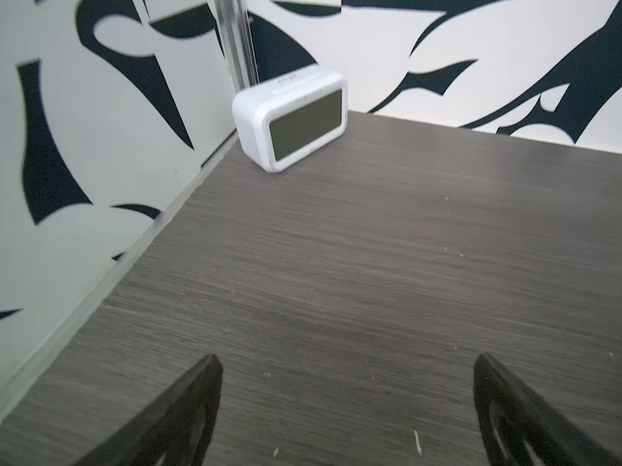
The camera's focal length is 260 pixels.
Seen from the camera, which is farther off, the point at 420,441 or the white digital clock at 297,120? The white digital clock at 297,120 is the more distant one.
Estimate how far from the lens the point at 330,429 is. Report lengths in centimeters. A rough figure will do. Its depth is about 16 centimeters.
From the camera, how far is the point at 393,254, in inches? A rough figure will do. The point at 393,254 sits about 9 inches away.
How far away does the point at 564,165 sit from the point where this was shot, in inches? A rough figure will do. 12 inches from the camera.
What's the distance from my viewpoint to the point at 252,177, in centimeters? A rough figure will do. Somewhere near 31 centimeters.
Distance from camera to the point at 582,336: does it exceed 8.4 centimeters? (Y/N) Y.
